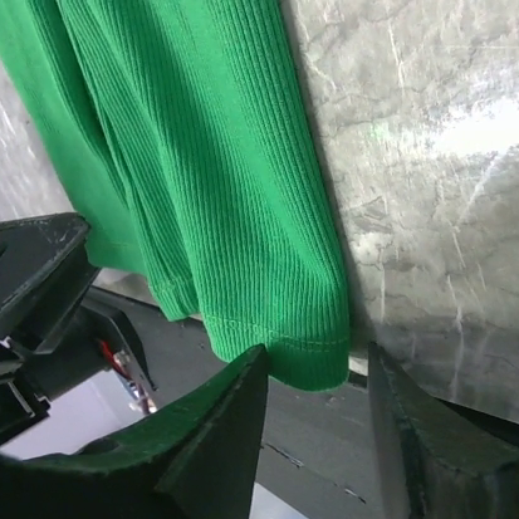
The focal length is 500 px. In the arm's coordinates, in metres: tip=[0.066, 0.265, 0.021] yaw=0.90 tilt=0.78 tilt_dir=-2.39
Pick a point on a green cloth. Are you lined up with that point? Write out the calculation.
Green cloth: at (163, 103)
Where the gripper would land if lowered vertically: (316, 360)
Offset right in the image ≈ -0.058 m
Offset up in the image ≈ 0.062 m
Image right, in the arm's axes = (cos(yaw), sin(yaw)) = (cos(0.90), sin(0.90)) = (0.622, 0.783)
Image up, in the arm's axes = (-sin(yaw), cos(yaw)) = (-0.783, 0.622)
Move = offset right * image right + offset up * image up = -0.058 * (0.622, 0.783) + 0.062 * (-0.783, 0.622) = (-0.085, -0.007) m
Goal = tip + move = (0.066, 0.265) + (-0.085, -0.007) = (-0.019, 0.258) m
Distance to move = sqrt((-0.085)^2 + (-0.007)^2) = 0.085 m
Lined up (within 0.02 m)? 0.085 >= 0.02, so no
